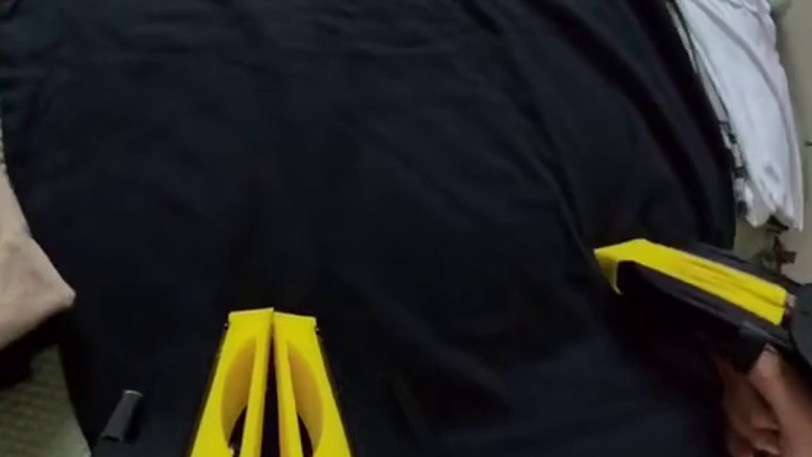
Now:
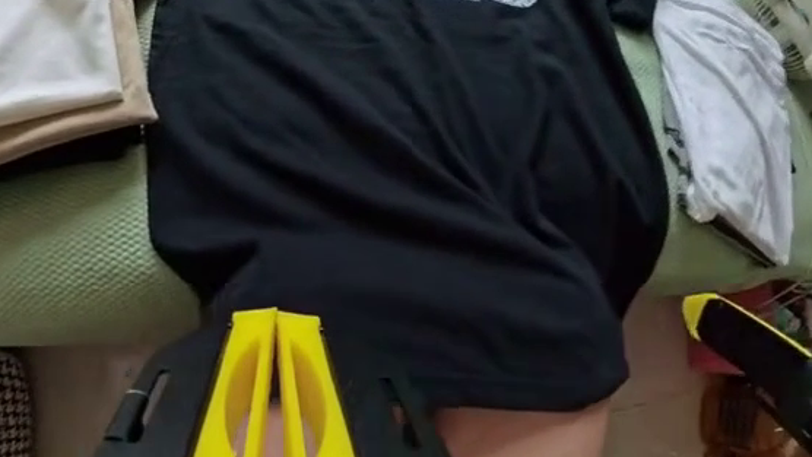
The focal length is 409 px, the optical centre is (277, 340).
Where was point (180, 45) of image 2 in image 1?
[61, 92]
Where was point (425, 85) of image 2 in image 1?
[517, 119]
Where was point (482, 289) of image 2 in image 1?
[627, 431]
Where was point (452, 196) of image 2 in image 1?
[583, 308]
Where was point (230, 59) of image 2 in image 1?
[177, 111]
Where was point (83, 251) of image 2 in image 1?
out of view
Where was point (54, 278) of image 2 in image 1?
out of view
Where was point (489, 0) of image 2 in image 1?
out of view
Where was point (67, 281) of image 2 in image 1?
out of view
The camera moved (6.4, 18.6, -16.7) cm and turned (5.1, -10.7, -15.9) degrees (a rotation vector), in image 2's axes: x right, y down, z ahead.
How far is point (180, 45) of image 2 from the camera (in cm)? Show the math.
In image 1: (61, 92)
Lens distortion: too large to triangulate
Depth ≈ 36.3 cm
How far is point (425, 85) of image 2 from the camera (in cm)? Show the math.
In image 1: (517, 119)
Lens distortion: too large to triangulate
Depth ≈ 34.7 cm
